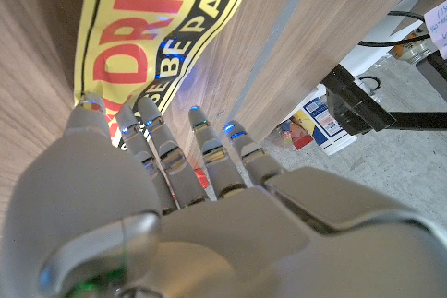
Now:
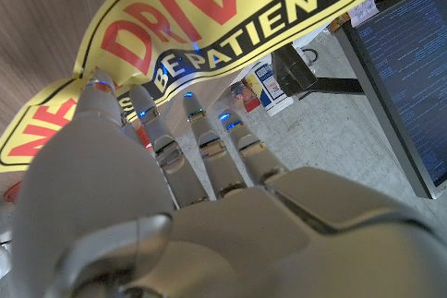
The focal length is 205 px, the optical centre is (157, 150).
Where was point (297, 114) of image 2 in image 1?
[361, 149]
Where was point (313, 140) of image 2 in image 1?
[388, 181]
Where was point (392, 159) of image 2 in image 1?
out of view
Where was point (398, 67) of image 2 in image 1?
out of view
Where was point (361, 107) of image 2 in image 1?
out of view
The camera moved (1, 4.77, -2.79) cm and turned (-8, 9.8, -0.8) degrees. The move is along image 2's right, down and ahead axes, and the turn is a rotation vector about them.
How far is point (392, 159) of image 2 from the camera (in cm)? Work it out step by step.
Match in image 1: out of view, so can't triangulate
Depth ≈ 119.6 cm
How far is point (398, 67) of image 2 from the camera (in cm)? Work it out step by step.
Match in image 1: out of view, so can't triangulate
Depth ≈ 42.9 cm
